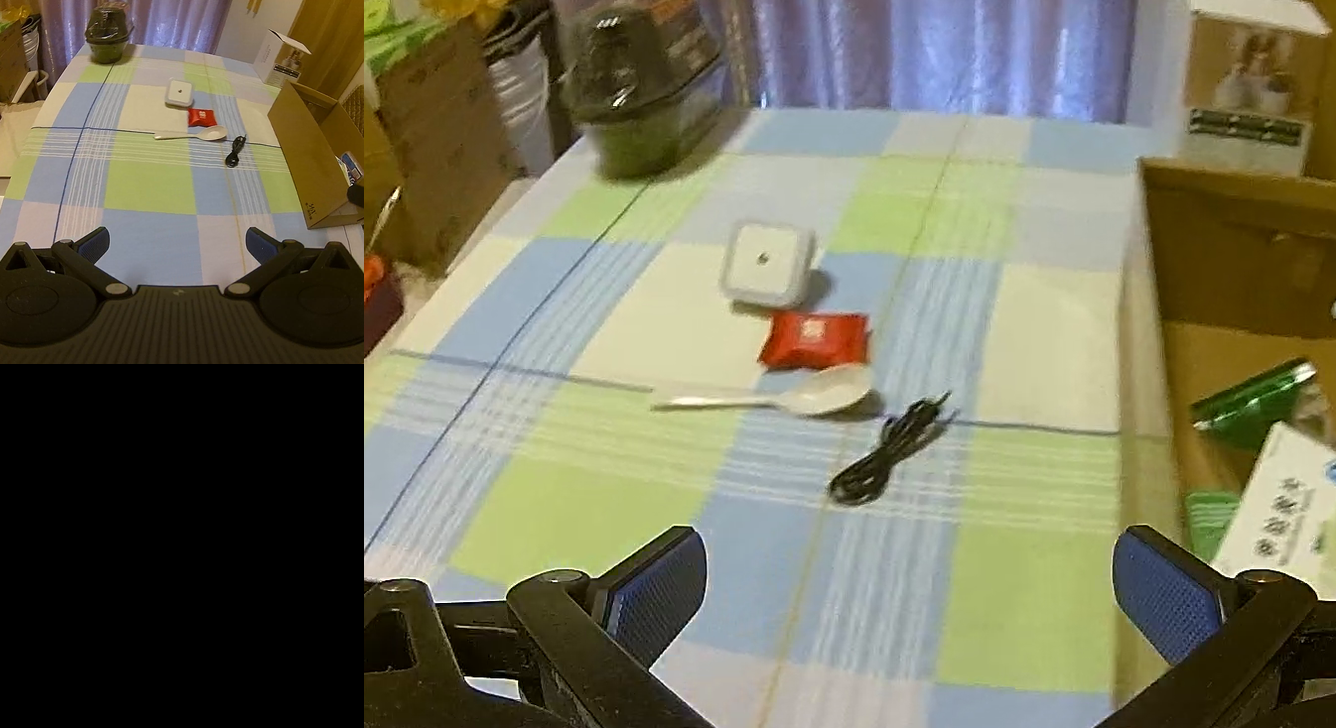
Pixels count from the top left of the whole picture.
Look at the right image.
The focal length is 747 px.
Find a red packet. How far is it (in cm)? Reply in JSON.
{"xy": [816, 338], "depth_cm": 49.5}
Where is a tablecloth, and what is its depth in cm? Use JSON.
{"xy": [587, 525], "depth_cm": 40.4}
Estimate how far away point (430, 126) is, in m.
1.127
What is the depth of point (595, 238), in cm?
63.6
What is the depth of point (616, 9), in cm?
62.3
